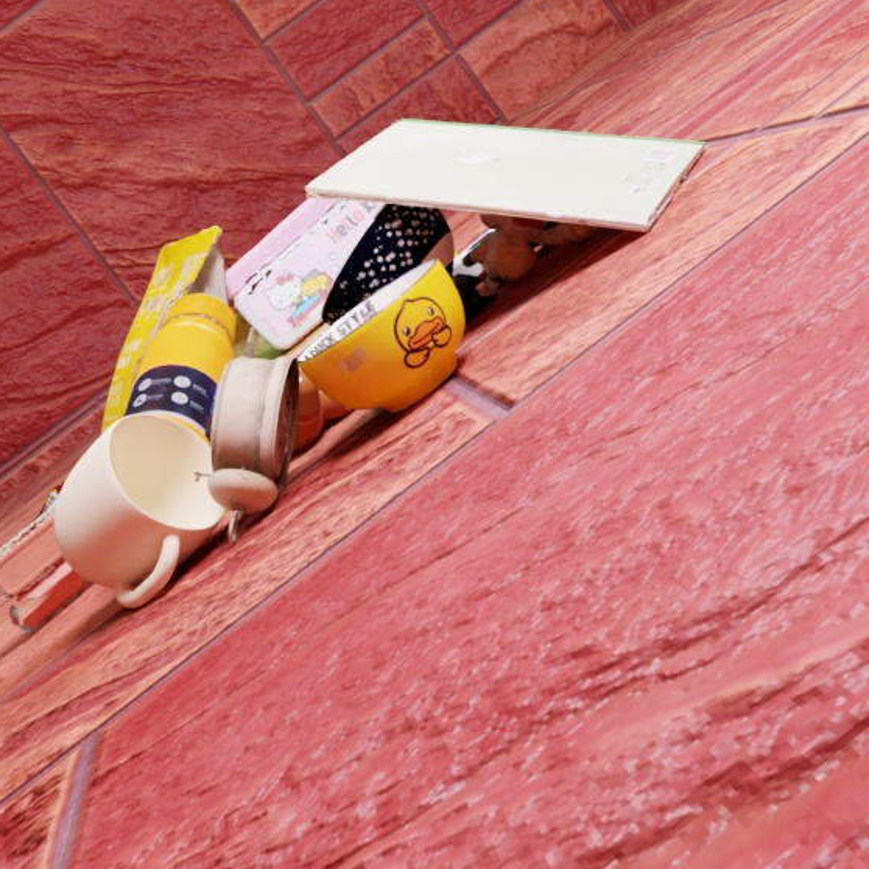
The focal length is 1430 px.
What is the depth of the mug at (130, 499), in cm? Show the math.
Edges: (205, 439), (75, 571)
True size ≈ 12.5 cm
Size in the image = √((205 − 75)² + (571 − 439)²) = 185 px
Distance = focal length × true size / size in the image = 1430 × 12.5 / 185 = 96.6 cm
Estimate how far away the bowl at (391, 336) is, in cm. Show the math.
Edges: (315, 386), (458, 291)
True size ≈ 11.5 cm
Size in the image = √((458 − 315)² + (386 − 291)²) = 172 px
Distance = focal length × true size / size in the image = 1430 × 11.5 / 172 = 95.6 cm
